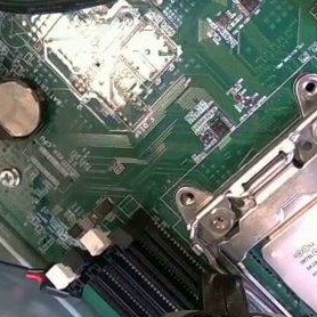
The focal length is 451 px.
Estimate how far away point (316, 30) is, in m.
0.138
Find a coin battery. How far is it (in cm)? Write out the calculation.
Location: (15, 107)
Endpoints: (16, 79), (16, 138)
Size in pixels = 138 - 79 = 59 px
Actual size ≈ 2.1 cm
Distance from the camera = focal length · actual size / size in pixels = 451 · 2.1 / 59 = 16.1 cm
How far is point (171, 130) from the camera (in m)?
0.156
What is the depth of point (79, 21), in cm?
15.2
